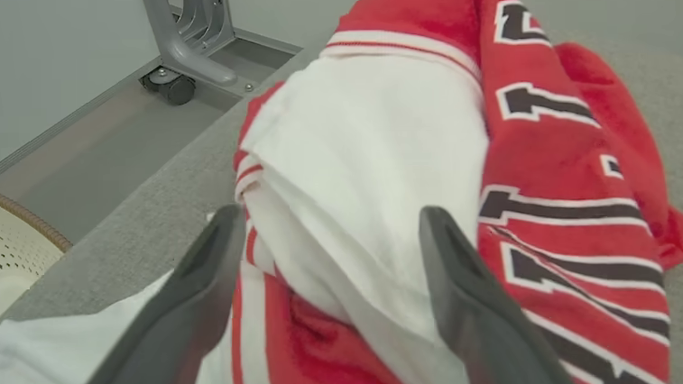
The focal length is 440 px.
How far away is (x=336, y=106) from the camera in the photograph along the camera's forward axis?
0.136 metres

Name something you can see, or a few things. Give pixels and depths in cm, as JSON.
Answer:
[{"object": "caster", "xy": [179, 90], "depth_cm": 86.2}]

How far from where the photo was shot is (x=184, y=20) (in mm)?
821

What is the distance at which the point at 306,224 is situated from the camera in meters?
0.114

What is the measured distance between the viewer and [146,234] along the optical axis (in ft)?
0.651

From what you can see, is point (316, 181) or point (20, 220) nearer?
point (316, 181)

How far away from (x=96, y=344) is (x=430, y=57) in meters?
0.154

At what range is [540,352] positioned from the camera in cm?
7.0

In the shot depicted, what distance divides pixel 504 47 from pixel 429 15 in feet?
0.097

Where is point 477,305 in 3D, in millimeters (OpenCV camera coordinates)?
(24, 20, 80)

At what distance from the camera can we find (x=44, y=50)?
23.07 inches

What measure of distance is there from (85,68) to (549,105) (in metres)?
0.709

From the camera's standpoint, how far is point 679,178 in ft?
0.700

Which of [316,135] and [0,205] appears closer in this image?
[316,135]

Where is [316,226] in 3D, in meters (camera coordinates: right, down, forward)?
(-0.007, 0.009, 0.113)

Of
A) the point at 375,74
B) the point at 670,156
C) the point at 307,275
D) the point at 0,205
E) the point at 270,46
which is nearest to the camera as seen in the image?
the point at 307,275

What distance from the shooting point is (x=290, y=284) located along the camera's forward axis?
11.6 cm

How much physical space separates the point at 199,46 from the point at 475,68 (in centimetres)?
78.3
